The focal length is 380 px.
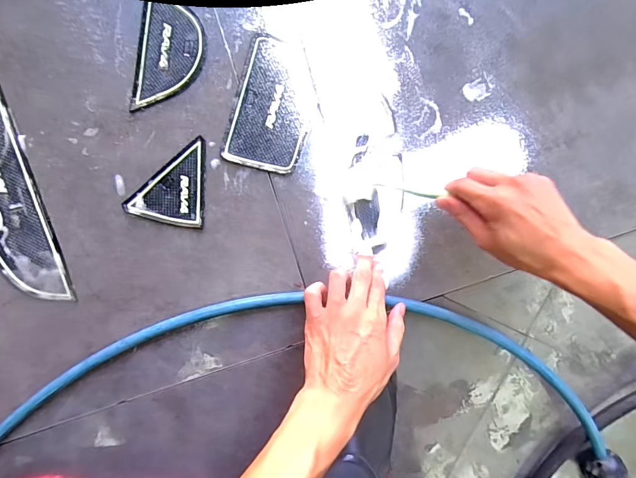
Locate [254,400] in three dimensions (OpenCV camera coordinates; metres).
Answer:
(-0.073, 0.184, 0.436)

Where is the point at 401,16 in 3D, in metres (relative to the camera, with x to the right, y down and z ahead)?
(0.091, -0.244, 0.418)

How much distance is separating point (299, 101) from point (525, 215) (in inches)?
9.93

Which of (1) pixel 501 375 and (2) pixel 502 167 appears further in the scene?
(1) pixel 501 375

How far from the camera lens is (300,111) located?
1.365 feet

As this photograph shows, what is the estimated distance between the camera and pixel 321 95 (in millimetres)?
413

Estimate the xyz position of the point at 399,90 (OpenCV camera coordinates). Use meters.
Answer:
(0.090, -0.163, 0.422)

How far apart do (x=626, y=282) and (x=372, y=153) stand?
0.254 metres

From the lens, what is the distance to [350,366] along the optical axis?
339mm

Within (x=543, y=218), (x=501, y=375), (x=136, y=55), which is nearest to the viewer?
(x=543, y=218)

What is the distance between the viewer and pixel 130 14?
0.398 meters

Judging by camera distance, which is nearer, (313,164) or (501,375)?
(313,164)

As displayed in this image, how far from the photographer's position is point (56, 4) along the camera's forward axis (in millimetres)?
392

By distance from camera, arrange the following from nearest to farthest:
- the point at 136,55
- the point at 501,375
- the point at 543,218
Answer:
the point at 543,218 → the point at 136,55 → the point at 501,375

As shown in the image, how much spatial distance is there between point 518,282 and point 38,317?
54.7 cm

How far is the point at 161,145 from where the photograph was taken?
412 mm

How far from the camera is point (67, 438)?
43.2cm

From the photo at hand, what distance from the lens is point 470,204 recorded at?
0.361 metres

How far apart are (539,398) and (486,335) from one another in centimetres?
13.3

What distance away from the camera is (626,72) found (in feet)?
1.436

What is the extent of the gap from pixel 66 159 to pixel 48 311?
16.4 centimetres

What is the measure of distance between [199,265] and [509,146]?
37.3 cm

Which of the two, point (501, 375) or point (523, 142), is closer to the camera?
point (523, 142)
